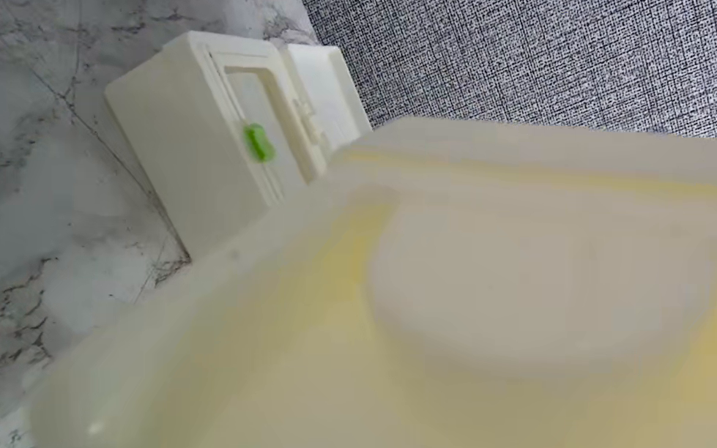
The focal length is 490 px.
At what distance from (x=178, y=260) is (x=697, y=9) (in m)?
0.581

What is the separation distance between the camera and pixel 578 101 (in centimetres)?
58.7

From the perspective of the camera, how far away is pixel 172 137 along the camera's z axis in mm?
350

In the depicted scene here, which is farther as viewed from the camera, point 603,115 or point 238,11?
point 603,115

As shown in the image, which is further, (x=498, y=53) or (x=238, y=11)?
(x=498, y=53)

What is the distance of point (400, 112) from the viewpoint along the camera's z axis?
0.689 meters

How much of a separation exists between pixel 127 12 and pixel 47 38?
7.1 centimetres

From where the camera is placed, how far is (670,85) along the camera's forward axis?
53.6 cm

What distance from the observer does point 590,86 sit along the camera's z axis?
57.6cm

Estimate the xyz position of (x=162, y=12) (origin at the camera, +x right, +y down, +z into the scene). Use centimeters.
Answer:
(-13.6, -14.5, 43.0)

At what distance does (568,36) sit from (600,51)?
0.042m

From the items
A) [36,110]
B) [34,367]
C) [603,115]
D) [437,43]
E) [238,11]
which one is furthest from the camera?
[437,43]

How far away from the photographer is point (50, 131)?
1.069ft

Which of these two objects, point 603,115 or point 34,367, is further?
point 603,115

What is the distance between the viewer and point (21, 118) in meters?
0.316

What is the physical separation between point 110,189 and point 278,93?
120 mm

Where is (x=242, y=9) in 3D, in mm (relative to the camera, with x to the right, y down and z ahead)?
(-99, -186, 521)

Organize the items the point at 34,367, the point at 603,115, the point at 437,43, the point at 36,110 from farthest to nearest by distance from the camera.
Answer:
1. the point at 437,43
2. the point at 603,115
3. the point at 36,110
4. the point at 34,367

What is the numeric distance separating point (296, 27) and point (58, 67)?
0.299m

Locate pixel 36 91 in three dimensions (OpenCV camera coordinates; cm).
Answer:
(-16.5, -6.5, 32.7)

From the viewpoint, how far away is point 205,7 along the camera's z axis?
47.3 cm

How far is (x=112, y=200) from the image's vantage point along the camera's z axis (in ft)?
1.119

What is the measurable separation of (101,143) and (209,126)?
6.4 cm
